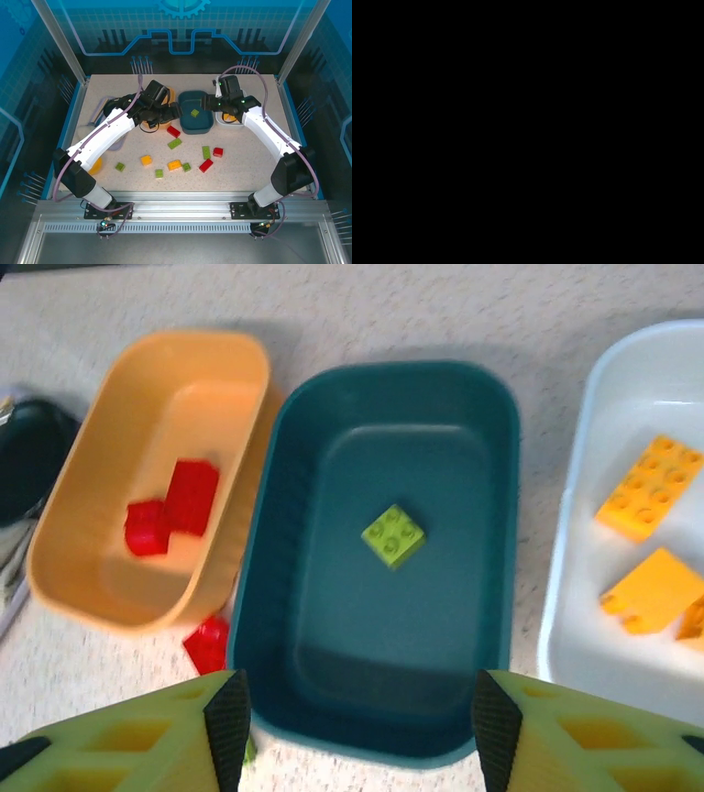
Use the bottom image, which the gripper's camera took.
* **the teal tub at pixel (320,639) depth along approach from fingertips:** 17.8 cm.
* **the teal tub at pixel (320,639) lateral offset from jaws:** Left: 2.6 cm.
